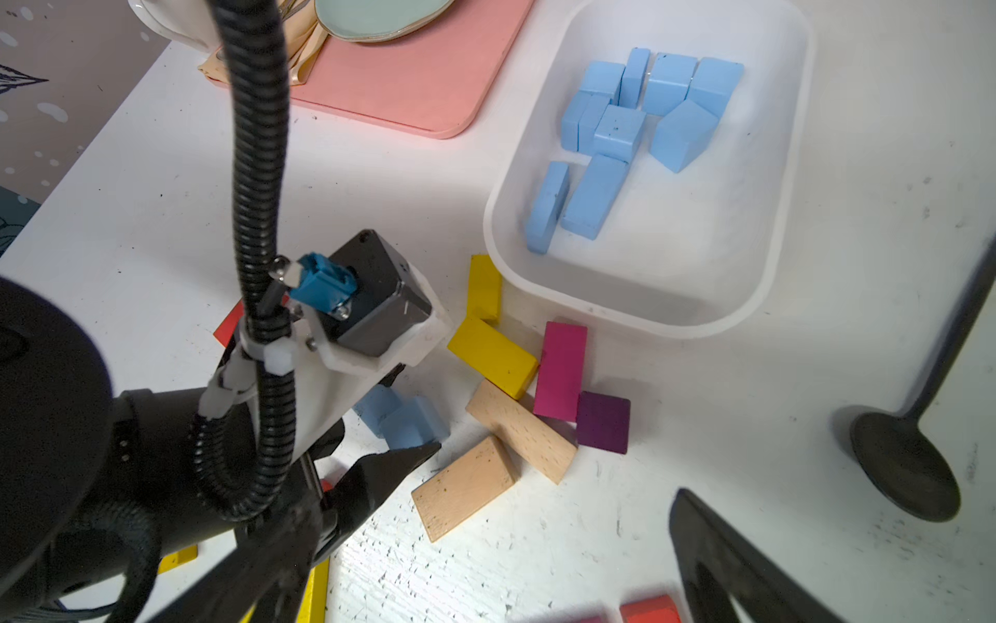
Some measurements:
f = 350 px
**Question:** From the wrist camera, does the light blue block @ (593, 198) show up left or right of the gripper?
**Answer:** right

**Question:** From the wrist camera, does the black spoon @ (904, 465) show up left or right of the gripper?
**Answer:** right

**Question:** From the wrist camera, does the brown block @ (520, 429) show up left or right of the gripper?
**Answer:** right

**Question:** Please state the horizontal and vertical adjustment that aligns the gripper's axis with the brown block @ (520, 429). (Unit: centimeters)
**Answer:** right: 1.5 / down: 8.0

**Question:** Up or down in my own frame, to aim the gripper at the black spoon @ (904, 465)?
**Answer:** down

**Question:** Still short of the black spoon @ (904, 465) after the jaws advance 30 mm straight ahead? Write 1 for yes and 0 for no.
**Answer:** 1

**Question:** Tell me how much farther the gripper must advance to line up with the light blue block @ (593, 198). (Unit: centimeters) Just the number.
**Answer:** 21.3

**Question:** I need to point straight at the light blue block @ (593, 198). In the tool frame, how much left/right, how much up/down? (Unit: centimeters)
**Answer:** right: 7.3 / up: 3.8

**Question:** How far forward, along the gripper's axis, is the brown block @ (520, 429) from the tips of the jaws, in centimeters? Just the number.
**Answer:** 10.9

